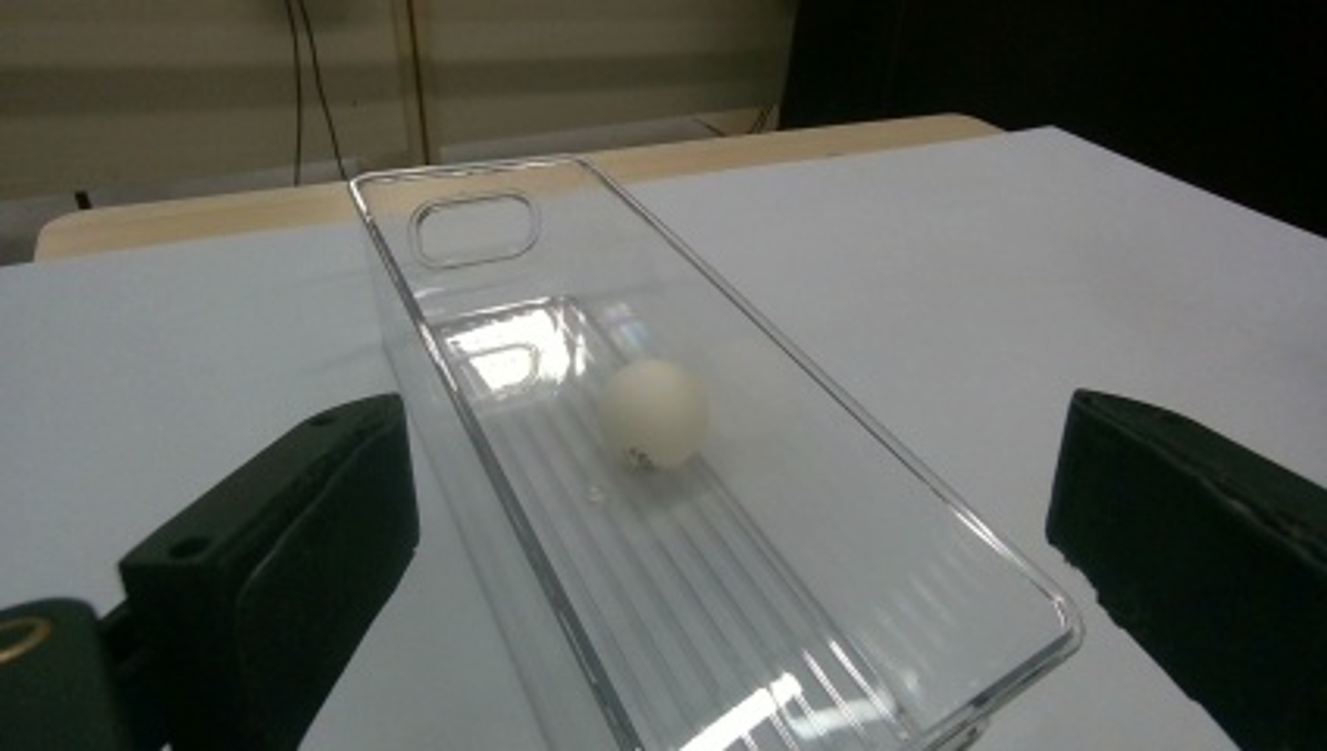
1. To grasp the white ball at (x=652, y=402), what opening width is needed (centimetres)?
3.8
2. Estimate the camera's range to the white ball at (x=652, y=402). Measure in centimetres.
23.5
